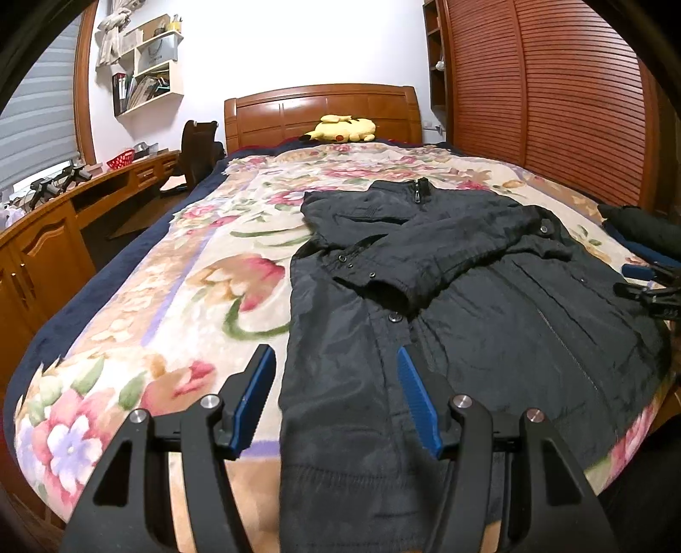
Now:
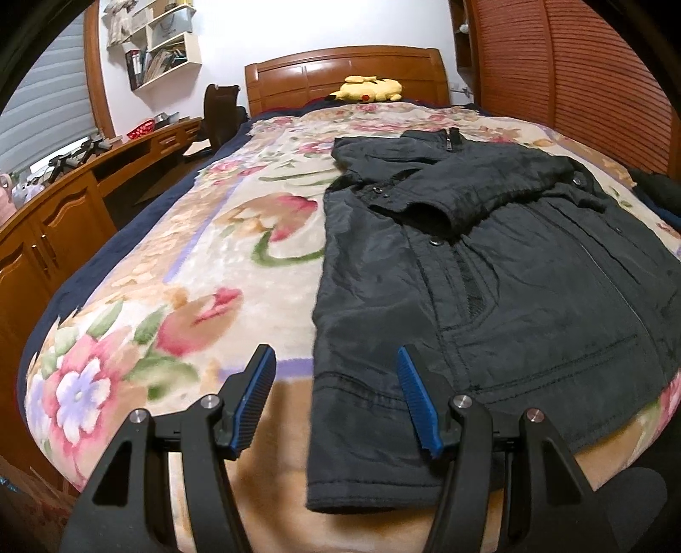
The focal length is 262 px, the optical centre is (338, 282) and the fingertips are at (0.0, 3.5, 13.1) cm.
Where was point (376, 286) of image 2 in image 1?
[335, 372]
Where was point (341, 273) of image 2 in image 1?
[304, 358]
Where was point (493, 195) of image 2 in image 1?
[454, 263]
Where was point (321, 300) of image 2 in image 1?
[285, 388]
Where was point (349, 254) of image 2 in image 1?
[311, 337]
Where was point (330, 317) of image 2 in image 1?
[293, 405]
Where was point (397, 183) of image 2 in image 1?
[362, 250]
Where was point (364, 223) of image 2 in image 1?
[327, 299]
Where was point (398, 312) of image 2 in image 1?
[354, 400]
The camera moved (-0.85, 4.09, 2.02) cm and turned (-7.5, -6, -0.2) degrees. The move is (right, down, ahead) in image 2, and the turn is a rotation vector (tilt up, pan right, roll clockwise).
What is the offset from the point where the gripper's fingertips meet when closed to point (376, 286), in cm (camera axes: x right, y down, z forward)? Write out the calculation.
In image 1: (335, 372)
Lens distortion: too large to triangulate
Depth ≈ 17.2 cm
Right of the camera = (x - centre x) * depth / focal length = (376 - 338) * 17.2 / 262 = 2.5 cm
Down from the camera = (y - centre y) * depth / focal length = (286 - 282) * 17.2 / 262 = 0.3 cm
From the fingertips = (right, down, depth) - fingertips = (2.5, 0.3, 17.2) - (0.0, 3.5, 13.1) = (2.5, -3.2, 4.1) cm
Between the fingers? no
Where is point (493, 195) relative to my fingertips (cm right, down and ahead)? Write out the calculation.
In image 1: (454, 263)
Lens distortion: too large to triangulate
Depth ≈ 25.0 cm
Right of the camera ≈ 17.8 cm
Down from the camera ≈ -10.1 cm
From the fingertips = (right, down, depth) - fingertips = (17.8, -10.1, 25.0) - (0.0, 3.5, 13.1) = (17.8, -13.6, 11.9) cm
Between the fingers? no
